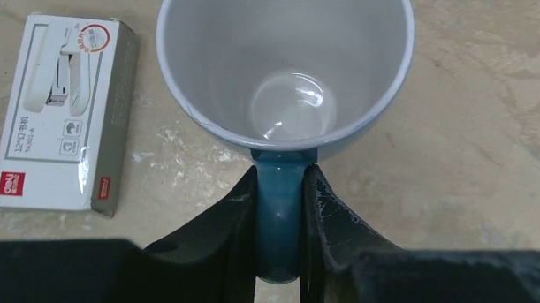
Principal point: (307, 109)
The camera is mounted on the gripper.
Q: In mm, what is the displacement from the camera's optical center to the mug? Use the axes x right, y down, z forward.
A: (-12, -7, 160)
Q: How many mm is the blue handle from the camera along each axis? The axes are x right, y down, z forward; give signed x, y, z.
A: (-9, 19, 117)
